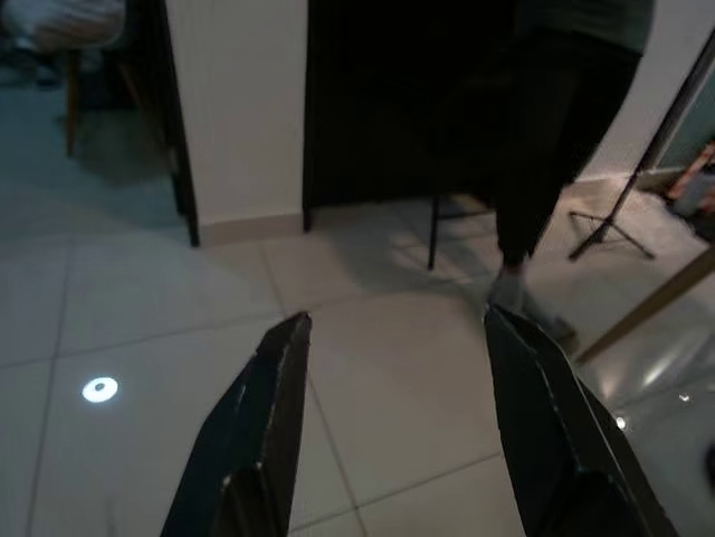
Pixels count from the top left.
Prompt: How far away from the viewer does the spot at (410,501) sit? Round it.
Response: ~87 cm

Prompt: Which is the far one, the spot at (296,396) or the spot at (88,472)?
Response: The spot at (88,472)

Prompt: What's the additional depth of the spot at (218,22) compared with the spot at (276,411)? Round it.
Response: ~91 cm

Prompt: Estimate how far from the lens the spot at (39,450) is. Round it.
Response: ~86 cm

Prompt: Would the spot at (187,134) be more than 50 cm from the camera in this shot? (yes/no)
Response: Yes

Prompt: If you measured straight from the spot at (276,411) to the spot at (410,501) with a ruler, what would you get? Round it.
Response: ~91 cm

